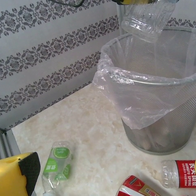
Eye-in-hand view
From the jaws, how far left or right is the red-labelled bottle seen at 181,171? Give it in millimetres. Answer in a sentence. Measured left/right from the fingertips, the red-labelled bottle seen at 181,171 sits 150 mm to the right.
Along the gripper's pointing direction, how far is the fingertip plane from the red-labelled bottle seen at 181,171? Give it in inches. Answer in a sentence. Depth-wise, along the approach, the red-labelled bottle seen at 181,171 lies in front of the fingers by 7.4 in.
